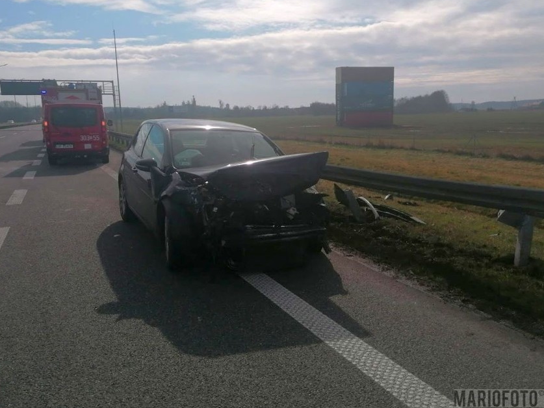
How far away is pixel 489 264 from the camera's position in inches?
236

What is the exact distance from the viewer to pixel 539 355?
398cm

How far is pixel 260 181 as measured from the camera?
5562 mm

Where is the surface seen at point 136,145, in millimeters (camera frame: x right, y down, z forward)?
(-2108, -903, 8616)

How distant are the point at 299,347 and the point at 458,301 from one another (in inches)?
72.4

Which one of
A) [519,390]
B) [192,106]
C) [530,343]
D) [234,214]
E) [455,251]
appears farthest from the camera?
[192,106]

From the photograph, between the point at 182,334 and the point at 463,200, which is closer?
the point at 182,334

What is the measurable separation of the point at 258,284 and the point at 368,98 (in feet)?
254

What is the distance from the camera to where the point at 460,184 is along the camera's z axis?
6.88m

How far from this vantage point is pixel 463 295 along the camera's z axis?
528cm

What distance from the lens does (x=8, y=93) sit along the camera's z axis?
6992cm

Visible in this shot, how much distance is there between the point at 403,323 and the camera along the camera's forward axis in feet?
15.0

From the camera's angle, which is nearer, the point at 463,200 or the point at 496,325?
the point at 496,325

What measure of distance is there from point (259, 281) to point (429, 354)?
7.25 feet

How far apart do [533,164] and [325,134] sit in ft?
102

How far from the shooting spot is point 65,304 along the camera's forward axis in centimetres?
506

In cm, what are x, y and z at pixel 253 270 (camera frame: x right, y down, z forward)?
(-19, 68, 565)

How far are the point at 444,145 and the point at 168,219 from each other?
33943 mm

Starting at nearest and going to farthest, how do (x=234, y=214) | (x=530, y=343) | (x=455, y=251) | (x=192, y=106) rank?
(x=530, y=343)
(x=234, y=214)
(x=455, y=251)
(x=192, y=106)

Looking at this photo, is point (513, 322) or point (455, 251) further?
point (455, 251)

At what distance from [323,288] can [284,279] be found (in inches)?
20.3

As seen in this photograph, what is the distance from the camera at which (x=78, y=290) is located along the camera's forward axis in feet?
18.0

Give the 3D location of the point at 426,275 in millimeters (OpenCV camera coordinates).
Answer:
(1639, 761, 5884)
